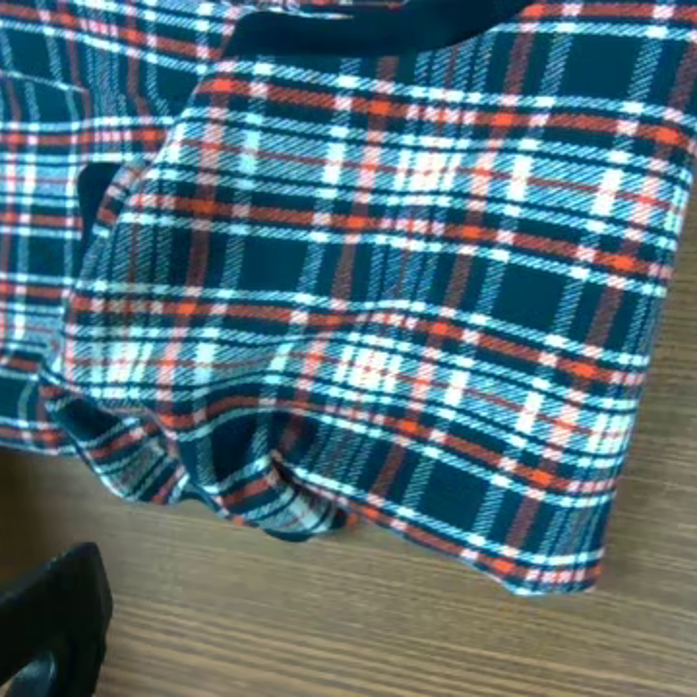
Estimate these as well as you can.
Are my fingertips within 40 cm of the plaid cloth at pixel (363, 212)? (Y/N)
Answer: Y
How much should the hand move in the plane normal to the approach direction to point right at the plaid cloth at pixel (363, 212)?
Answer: left: 2.3 cm and up: 2.1 cm
